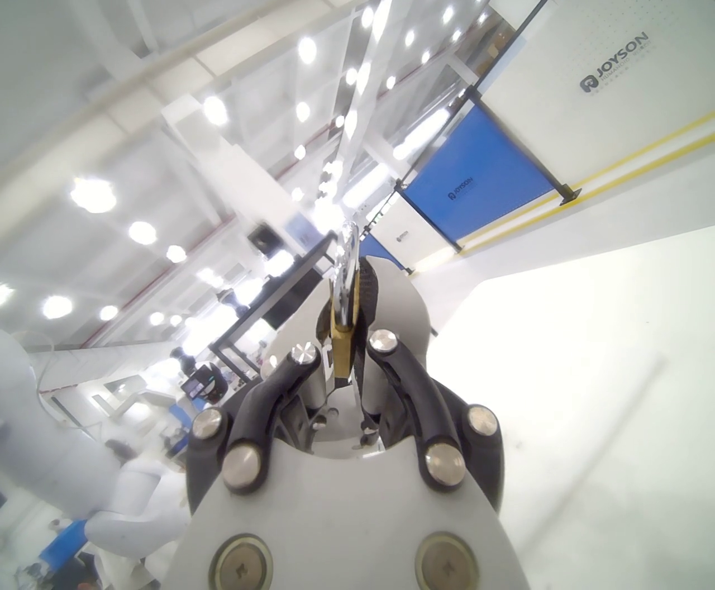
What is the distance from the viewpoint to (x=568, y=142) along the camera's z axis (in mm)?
1797

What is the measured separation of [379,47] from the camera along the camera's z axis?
344.1 centimetres

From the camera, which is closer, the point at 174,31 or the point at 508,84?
the point at 508,84

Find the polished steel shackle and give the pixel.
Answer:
[348, 257]

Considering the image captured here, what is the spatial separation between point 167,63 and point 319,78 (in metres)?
2.115

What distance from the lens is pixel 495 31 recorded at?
13.427 ft

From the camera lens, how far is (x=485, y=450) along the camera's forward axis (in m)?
0.066

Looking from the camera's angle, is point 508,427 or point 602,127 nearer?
point 508,427

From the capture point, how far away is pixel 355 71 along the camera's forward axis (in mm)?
4032

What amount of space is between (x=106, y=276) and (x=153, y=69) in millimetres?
2803

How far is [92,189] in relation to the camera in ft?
7.878

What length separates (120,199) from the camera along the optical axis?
2.820 meters

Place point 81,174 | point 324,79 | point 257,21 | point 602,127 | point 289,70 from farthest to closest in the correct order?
point 324,79, point 289,70, point 257,21, point 81,174, point 602,127

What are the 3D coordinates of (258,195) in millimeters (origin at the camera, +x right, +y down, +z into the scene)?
(-940, -902, 2722)

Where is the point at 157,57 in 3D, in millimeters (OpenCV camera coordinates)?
(-1582, -1862, 2047)

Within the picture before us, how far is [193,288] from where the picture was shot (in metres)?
5.208

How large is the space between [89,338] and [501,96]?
6108 millimetres

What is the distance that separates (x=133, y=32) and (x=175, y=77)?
1.323 ft
